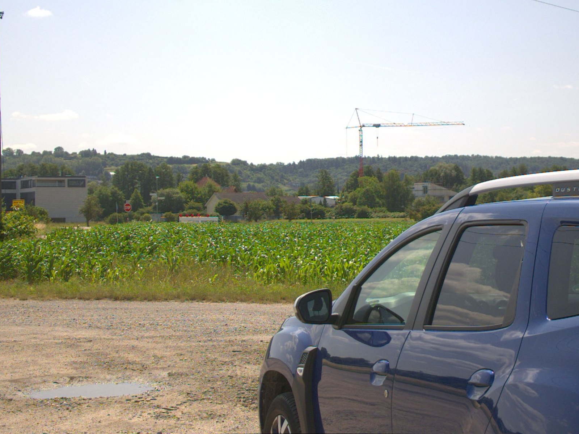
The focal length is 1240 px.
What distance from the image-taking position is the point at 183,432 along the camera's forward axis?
29.1 feet

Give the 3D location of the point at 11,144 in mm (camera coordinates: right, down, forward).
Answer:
(-9213, -2375, 41214)

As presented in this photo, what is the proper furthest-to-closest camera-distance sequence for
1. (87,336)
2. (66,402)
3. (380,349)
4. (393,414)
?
(87,336) → (66,402) → (380,349) → (393,414)

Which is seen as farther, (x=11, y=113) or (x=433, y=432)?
(x=11, y=113)

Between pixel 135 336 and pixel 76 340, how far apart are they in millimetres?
810

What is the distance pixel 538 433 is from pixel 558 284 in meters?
0.56

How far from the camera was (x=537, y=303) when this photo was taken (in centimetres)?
398

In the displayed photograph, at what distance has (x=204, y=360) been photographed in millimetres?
12990

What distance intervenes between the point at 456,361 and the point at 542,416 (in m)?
0.78

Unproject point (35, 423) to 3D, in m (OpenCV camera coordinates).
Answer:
(-1.90, 1.53, 9.29)

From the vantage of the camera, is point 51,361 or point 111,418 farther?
point 51,361

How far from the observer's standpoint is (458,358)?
4.35 metres

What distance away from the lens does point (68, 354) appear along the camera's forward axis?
44.5 feet

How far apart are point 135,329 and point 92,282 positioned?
257 inches

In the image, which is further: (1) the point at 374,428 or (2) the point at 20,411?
(2) the point at 20,411

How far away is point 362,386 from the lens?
5.22m

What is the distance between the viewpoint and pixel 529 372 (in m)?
3.84

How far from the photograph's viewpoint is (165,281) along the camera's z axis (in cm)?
2314

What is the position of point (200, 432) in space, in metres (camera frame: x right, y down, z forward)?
(-0.63, 1.52, 8.85)

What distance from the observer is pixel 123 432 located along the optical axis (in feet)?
29.5

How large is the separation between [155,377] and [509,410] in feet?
27.8

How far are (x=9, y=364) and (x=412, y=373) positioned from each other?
875 centimetres

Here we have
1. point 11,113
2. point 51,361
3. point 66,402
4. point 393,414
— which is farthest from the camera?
point 11,113
